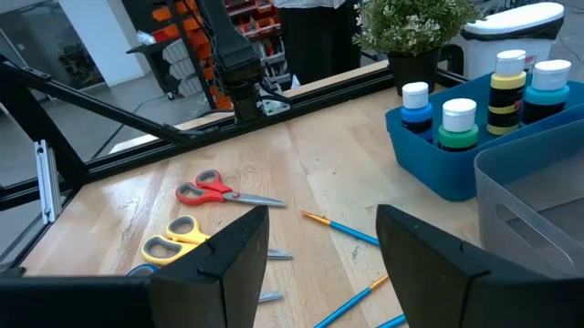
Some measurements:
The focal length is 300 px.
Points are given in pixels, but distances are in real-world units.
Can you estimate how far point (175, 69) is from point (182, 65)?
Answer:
It comes to 88 mm.
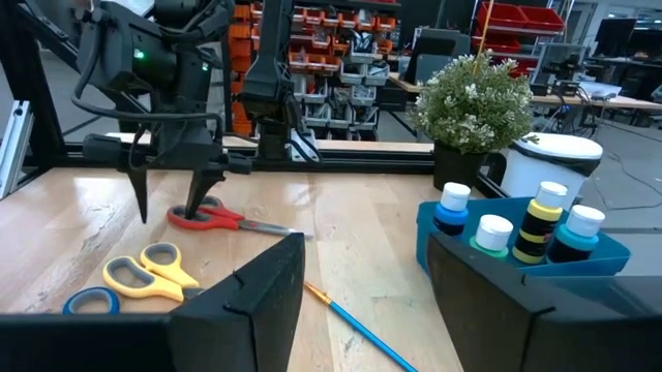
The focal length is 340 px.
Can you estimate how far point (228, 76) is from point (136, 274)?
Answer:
It comes to 2365 mm.
